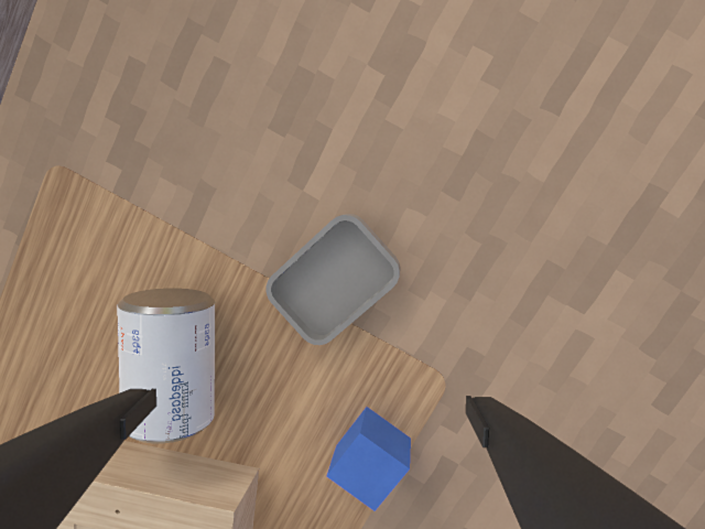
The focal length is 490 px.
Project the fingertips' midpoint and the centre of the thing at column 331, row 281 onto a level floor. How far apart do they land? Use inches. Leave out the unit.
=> 1.8
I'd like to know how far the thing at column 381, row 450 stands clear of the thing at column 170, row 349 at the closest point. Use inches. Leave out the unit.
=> 4.2
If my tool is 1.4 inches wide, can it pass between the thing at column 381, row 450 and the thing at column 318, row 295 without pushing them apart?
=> Yes
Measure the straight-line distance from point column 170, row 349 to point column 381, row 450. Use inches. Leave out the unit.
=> 7.1
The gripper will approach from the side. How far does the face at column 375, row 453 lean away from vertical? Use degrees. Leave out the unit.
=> 89
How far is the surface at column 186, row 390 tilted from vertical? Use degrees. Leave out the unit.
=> 40
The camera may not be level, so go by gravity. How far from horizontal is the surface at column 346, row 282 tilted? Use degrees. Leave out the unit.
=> 0
